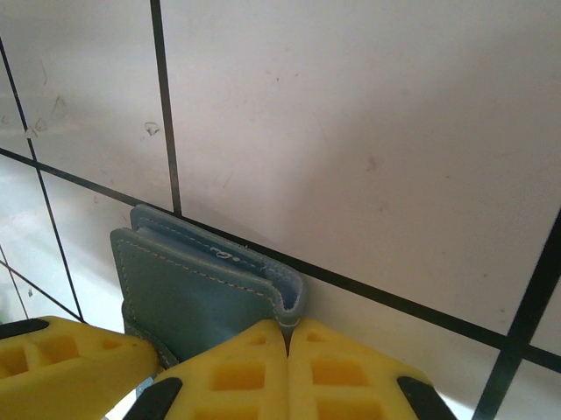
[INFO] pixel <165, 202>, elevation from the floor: 0 millimeters.
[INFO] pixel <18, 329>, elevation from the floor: 46 millimeters.
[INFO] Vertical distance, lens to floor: 71 millimeters.
